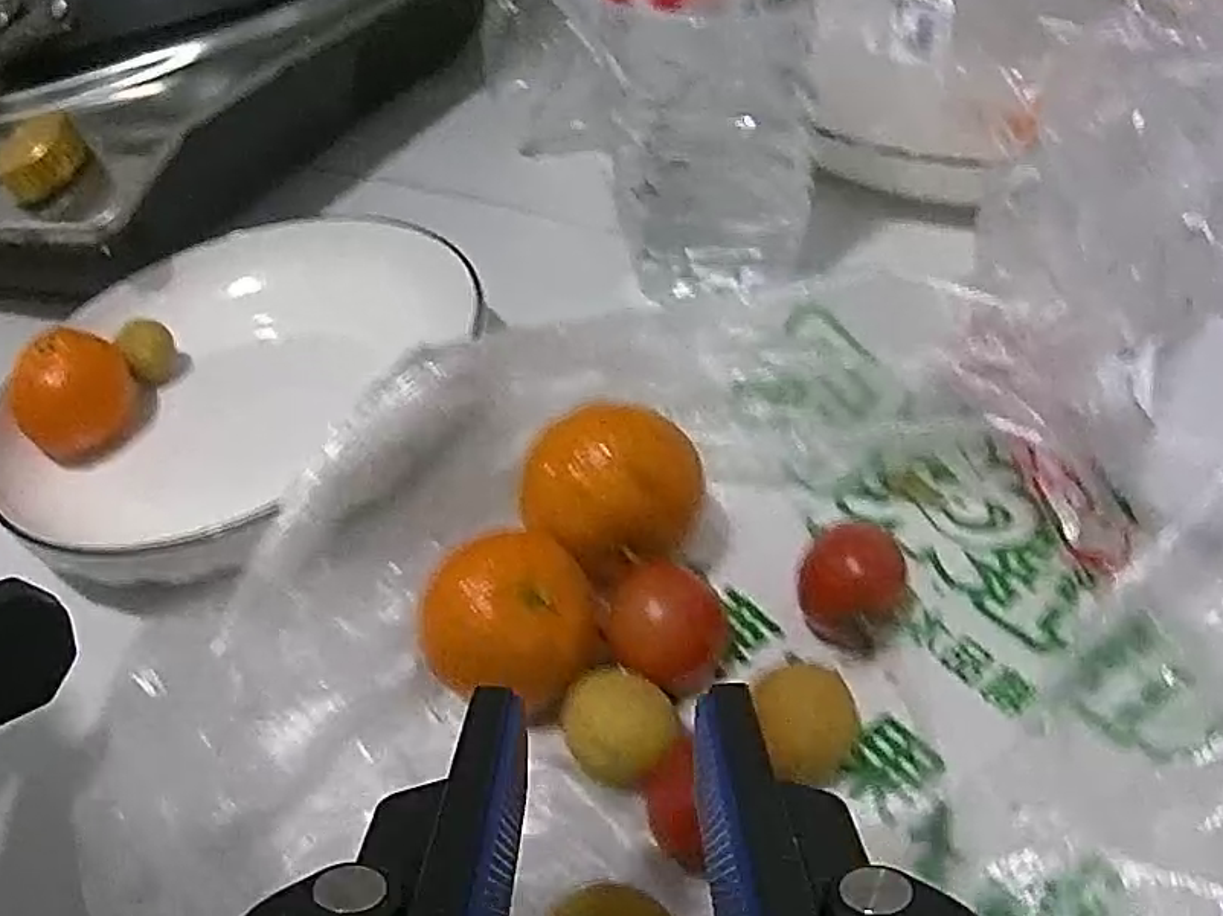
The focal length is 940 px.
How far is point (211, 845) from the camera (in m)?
0.179
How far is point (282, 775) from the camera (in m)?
0.194
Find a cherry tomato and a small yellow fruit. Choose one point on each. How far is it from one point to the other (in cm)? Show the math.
Cherry tomato: pixel (667, 627), depth ≈ 20.0 cm
Small yellow fruit: pixel (616, 717), depth ≈ 18.7 cm
Difference in the image plane ≈ 2.0 cm
Depth difference = 20.0 - 18.7 = 1.3 cm
Total distance = √(difference in the image plane² + depth difference²) = √(2.0² + 1.3²) = 2.4 cm
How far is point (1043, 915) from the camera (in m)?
0.158
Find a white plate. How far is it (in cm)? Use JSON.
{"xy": [285, 323], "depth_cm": 33.7}
